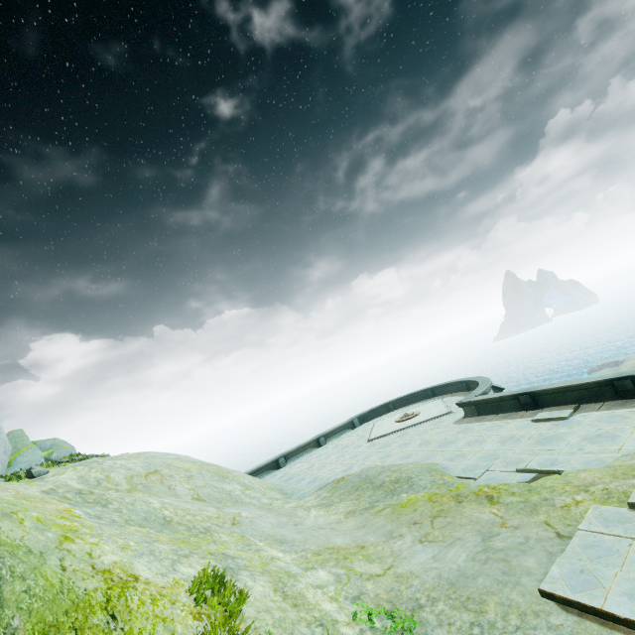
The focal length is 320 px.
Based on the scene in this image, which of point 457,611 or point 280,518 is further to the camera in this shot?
point 280,518

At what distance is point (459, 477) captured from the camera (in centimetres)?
1059

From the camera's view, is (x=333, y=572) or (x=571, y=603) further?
(x=333, y=572)

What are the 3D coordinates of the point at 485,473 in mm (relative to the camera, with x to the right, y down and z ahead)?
(5429, 5045, 10250)

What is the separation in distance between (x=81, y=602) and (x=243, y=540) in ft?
14.5

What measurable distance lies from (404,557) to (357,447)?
13983 millimetres

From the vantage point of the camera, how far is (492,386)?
66.2ft

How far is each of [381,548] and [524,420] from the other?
9.93 meters

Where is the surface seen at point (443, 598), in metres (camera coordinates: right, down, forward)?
(2.13, 4.77, 5.38)

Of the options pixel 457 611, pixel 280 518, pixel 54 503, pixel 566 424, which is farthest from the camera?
pixel 566 424

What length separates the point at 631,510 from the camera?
5547 mm

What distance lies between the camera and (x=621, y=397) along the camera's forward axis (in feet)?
39.1

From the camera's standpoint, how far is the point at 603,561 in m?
4.82

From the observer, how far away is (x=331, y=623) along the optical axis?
5.30 m

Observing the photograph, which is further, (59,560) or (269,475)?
(269,475)

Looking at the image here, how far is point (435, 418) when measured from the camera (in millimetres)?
20031

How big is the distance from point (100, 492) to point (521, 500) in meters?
9.98

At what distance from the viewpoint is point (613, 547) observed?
498cm

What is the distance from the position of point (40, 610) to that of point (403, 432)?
1863cm

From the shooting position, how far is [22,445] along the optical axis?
18.7m

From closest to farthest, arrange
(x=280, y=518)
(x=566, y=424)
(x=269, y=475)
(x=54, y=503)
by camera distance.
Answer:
1. (x=54, y=503)
2. (x=280, y=518)
3. (x=566, y=424)
4. (x=269, y=475)

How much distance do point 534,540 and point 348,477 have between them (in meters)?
9.22

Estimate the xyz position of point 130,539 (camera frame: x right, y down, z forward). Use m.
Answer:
(-3.34, 3.96, 5.67)
